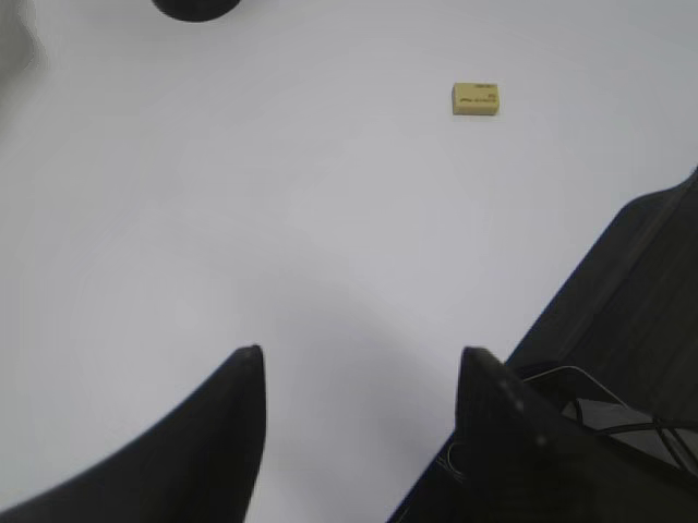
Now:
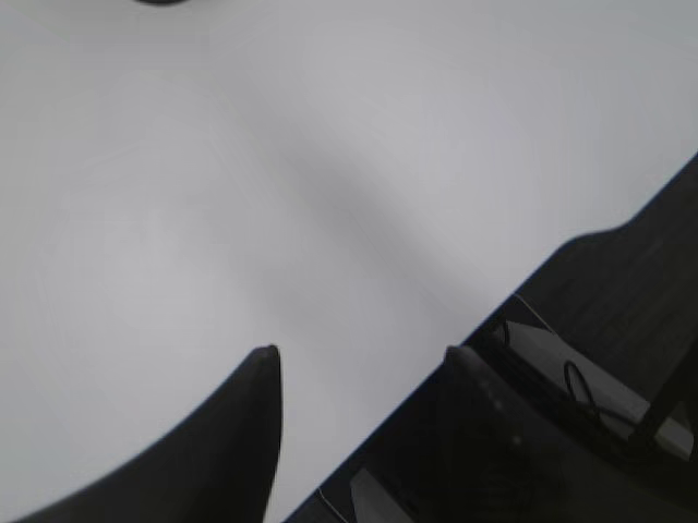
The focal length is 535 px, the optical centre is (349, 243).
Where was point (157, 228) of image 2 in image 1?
[195, 223]
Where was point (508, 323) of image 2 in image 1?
[579, 400]
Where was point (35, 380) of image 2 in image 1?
[60, 392]
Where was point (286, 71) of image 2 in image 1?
[317, 74]
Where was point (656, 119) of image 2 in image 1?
[694, 89]
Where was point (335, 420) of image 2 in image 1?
[403, 421]
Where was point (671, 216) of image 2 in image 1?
out of view
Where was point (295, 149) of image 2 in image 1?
[331, 141]
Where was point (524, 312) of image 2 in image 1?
[592, 389]
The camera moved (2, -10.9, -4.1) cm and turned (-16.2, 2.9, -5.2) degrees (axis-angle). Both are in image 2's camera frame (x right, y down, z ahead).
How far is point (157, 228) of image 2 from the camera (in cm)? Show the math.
In image 1: (195, 223)
Lens distortion: small
With the camera's turn undone = (195, 223) rotated by (16.2, -2.9, 5.2) degrees = (165, 47)
Parallax in y = 47 - 228 = -181 px
Pixels from centre = 47 - 243 = -196 px
Depth = (focal length × move down - pixels from centre × move ahead) / parallax = (535 × (-10.9) - (-196) × (-4.1)) / (-181) = (-5831.5 - 803.6) / (-181) = -6635.1 / (-181) = 36.7 cm
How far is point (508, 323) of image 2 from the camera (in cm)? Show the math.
In image 1: (579, 400)
Lens distortion: small
With the camera's turn undone = (579, 400) rotated by (16.2, -2.9, 5.2) degrees = (531, 261)
Parallax in y = 261 - 323 = -62 px
Pixels from centre = 261 - 243 = 18 px
Depth = (focal length × move down - pixels from centre × move ahead) / parallax = (535 × (-10.9) - 18 × (-4.1)) / (-62) = (-5831.5 - (-73.8)) / (-62) = -5757.7 / (-62) = 92.9 cm
